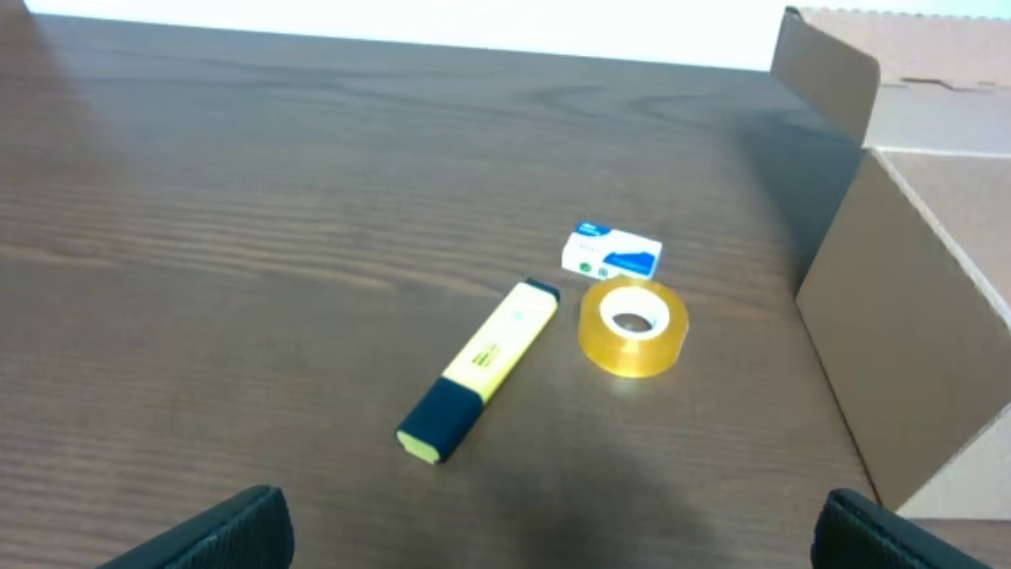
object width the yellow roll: 2.1 inches
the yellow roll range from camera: 11.1 inches
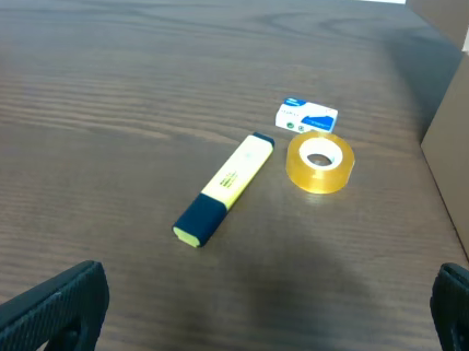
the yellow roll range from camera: 11.1 inches
